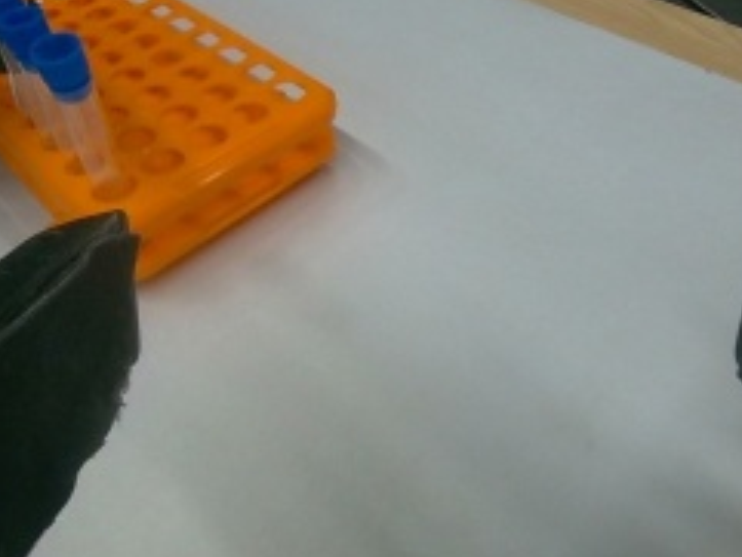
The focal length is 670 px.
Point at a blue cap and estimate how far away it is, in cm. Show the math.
Position in the image: (60, 56)
Endpoints: (52, 34), (70, 99)
Span in the image = √((70 - 52)² + (99 - 34)²) = 67 px
True span ≈ 2.2 cm
Distance = focal length × true span / span in the image = 670 × 2.2 / 67 = 22.0 cm
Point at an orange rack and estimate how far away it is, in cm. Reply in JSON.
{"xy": [217, 112], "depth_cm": 30.0}
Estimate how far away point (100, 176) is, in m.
0.257
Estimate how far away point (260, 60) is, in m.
0.328
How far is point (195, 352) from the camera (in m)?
0.267
